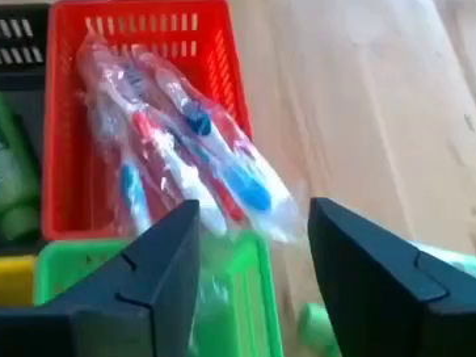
In image terms, the vertical direction the red basket located at (176,24) must move to reach the green basket located at (236,341) is down.
Direction to move the gripper sideways, away from the red basket located at (176,24): right.
